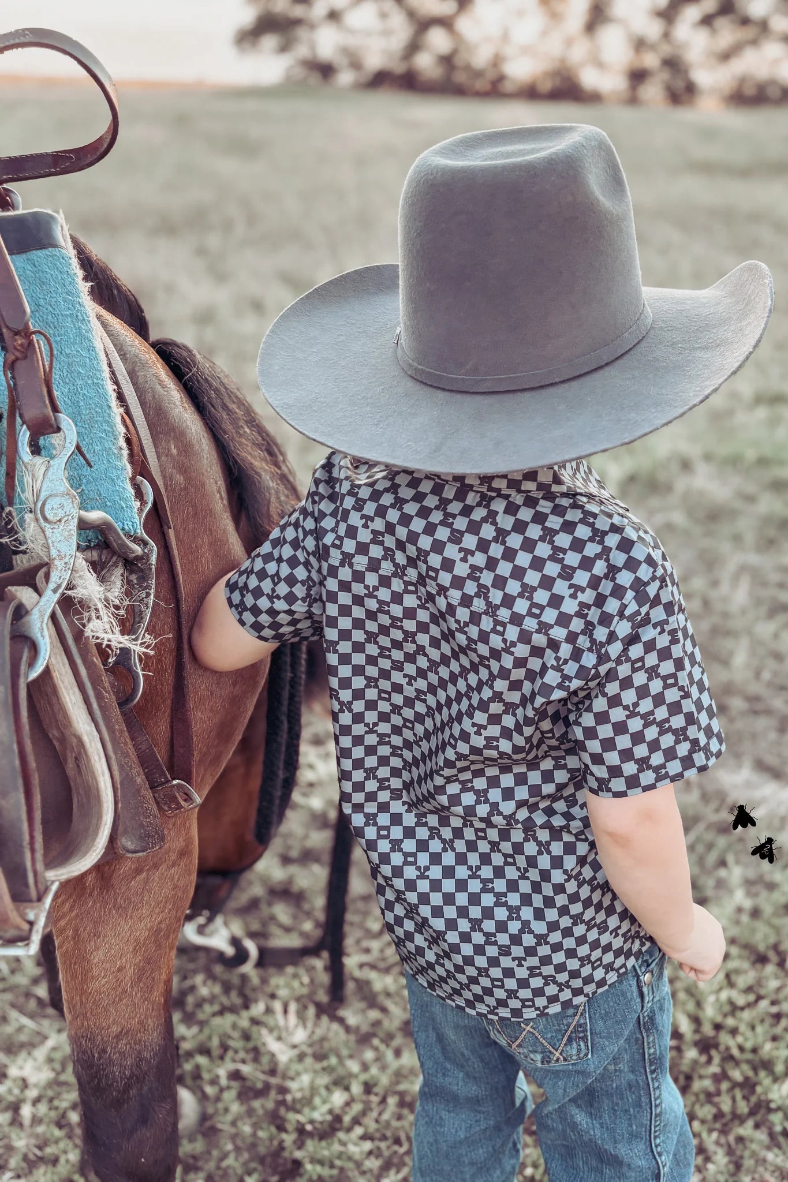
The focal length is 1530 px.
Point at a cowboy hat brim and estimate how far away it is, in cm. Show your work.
Position in the image: (510, 425)
Edge pixels: (261, 389), (750, 354)
Size in pixels = sqrt((750 - 261)**2 + (389 - 354)**2) = 490 px
Actual size ~ 32.5 cm
Distance = focal length * actual size / size in pixels = 1530 * 32.5 / 490 = 101.5 cm
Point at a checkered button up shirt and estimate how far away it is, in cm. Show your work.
Position in the image: (490, 707)
Edge pixels: (434, 475), (561, 1005)
Size in pixels = sqrt((561 - 434)**2 + (1005 - 475)**2) = 545 px
Actual size ~ 37.9 cm
Distance = focal length * actual size / size in pixels = 1530 * 37.9 / 545 = 106.4 cm
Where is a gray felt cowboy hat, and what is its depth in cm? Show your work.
Position in the image: (505, 318)
Edge pixels: (258, 367), (765, 268)
Size in pixels = sqrt((765 - 258)**2 + (367 - 268)**2) = 517 px
Actual size ~ 33.6 cm
Distance = focal length * actual size / size in pixels = 1530 * 33.6 / 517 = 99.4 cm
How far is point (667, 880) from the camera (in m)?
1.042
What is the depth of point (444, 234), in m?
0.995
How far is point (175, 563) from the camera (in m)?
1.137
